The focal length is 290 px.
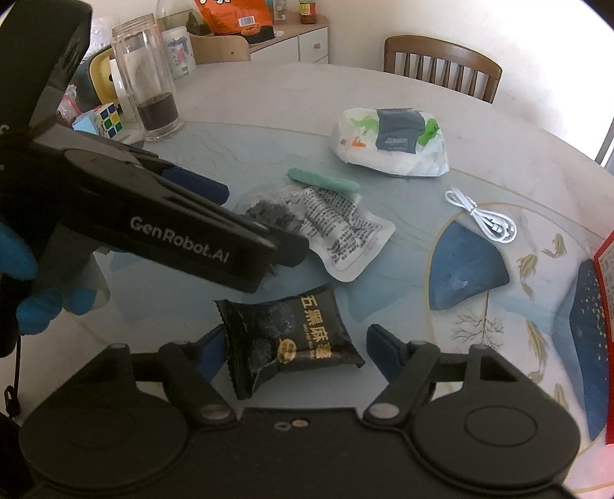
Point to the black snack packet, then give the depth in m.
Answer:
(289, 340), 0.137 m

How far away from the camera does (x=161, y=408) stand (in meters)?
0.053

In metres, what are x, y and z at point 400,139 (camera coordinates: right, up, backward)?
(0.093, 0.116, -0.240)

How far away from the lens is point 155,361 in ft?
0.258

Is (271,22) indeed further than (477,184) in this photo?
Yes

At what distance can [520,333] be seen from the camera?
0.513ft

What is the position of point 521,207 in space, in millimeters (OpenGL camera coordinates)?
(231, 59, -231)

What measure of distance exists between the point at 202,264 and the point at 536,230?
293 millimetres

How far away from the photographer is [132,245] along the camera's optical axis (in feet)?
0.266

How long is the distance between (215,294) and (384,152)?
190 mm

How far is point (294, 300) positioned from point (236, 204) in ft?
0.405

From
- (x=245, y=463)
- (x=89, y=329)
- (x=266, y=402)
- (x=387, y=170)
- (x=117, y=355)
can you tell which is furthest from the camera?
(x=387, y=170)

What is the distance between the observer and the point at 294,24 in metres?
0.809

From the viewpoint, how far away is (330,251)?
0.191 m

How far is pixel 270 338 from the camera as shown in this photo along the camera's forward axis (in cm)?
13.6

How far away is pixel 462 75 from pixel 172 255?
1.156 m

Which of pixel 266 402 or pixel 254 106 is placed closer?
pixel 266 402

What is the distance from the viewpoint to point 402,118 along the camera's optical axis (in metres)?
0.232
